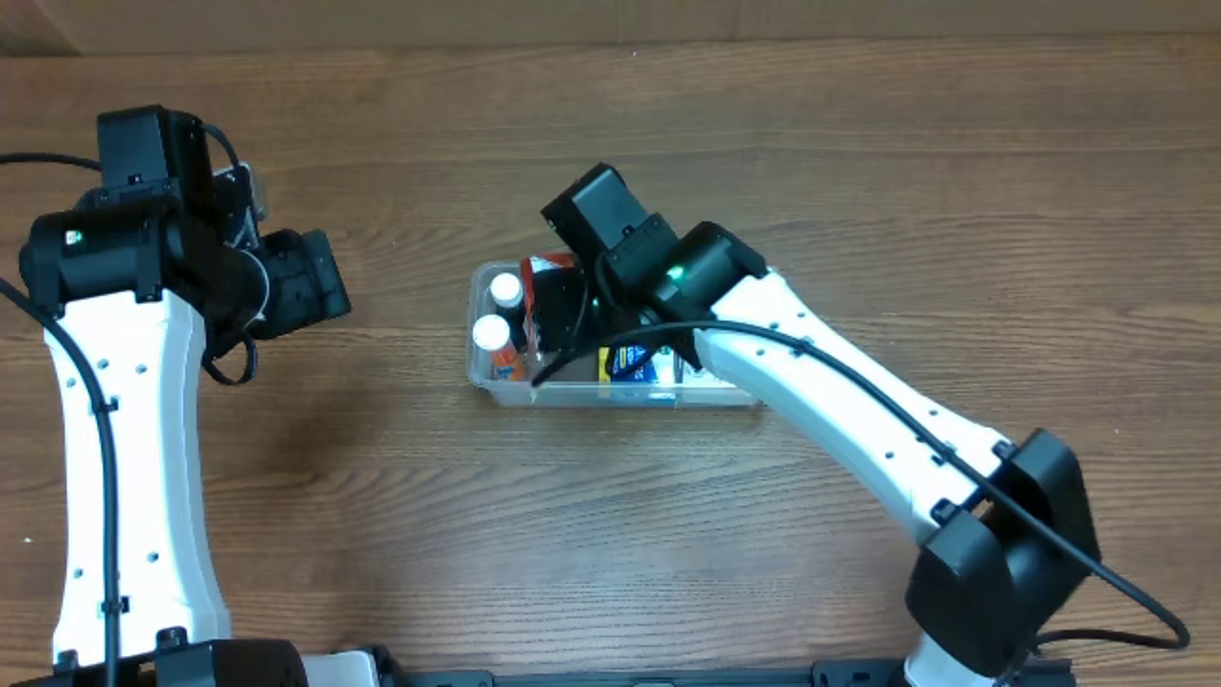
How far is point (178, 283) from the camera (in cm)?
45.7
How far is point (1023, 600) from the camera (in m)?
0.462
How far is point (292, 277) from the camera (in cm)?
62.7
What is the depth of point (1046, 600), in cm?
46.5
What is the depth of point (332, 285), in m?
0.647
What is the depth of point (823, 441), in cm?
50.6
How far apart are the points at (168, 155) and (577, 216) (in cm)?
25.5
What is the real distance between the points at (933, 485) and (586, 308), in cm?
31.7
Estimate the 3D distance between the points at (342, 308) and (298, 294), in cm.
3.3
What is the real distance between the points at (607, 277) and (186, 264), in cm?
29.4
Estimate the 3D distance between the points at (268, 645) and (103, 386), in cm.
15.2
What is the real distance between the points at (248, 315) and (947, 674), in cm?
54.2
